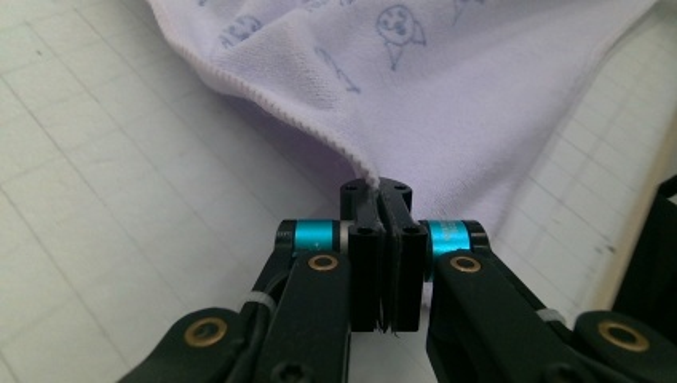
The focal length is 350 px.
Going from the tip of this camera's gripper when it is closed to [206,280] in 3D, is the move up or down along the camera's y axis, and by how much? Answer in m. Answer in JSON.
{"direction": "down", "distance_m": 0.021}

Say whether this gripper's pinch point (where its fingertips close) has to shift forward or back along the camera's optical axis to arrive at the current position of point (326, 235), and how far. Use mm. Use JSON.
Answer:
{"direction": "back", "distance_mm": 29}

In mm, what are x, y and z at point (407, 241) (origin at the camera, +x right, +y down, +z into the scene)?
(15, 11, 77)

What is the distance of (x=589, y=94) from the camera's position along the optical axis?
0.675ft

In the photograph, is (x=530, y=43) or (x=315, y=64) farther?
(x=530, y=43)

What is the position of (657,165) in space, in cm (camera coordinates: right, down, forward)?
(17.0, -1.4, 18.4)

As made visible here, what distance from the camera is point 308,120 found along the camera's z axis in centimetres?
11.1

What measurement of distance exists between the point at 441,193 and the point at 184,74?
0.121 meters

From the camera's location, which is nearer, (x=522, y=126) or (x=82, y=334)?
(x=82, y=334)

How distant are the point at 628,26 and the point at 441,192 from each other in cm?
24.8

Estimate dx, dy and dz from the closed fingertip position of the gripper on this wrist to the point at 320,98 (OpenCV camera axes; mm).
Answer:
(-16, -42, 14)

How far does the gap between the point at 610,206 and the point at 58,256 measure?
22.1 cm

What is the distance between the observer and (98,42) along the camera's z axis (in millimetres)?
151

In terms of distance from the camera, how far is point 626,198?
167mm

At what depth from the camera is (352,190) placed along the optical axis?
0.099 metres

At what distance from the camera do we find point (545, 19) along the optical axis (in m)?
0.231

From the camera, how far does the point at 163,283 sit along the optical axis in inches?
4.21

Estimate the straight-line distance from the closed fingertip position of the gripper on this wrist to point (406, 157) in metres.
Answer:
0.042

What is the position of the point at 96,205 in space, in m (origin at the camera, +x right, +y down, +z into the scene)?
(-0.081, 0.004, 0.115)

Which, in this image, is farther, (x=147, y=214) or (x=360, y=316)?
(x=147, y=214)

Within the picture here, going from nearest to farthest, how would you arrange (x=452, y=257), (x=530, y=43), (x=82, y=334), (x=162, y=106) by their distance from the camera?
(x=452, y=257), (x=82, y=334), (x=162, y=106), (x=530, y=43)

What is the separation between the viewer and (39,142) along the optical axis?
0.122m

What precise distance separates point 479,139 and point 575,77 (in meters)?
0.100

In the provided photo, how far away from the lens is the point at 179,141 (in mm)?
134

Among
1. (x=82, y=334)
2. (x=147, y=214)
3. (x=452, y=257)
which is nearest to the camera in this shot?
(x=452, y=257)

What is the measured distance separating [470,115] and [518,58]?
6.8 centimetres

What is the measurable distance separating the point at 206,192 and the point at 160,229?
0.020 m
